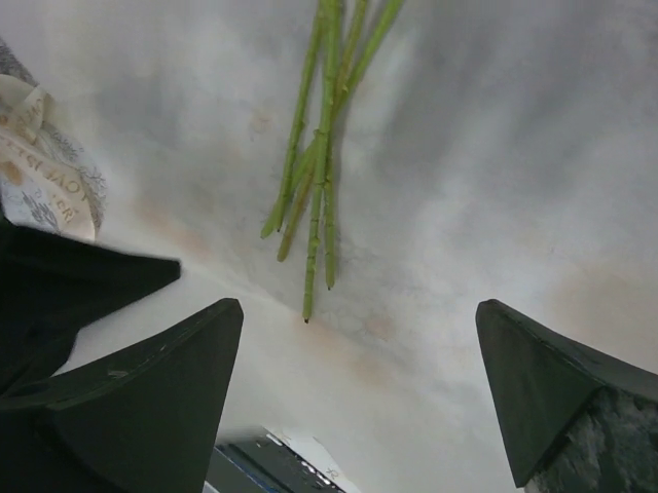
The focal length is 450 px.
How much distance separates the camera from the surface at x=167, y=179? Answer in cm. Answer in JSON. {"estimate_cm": 30.9}
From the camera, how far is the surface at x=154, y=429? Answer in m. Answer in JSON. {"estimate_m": 0.091}
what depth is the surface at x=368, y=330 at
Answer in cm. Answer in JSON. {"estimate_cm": 26.5}
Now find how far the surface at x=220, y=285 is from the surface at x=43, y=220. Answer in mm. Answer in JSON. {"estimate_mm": 206}
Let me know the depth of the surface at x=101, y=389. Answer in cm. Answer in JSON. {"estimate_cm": 7.7}
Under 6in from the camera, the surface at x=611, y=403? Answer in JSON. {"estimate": true}
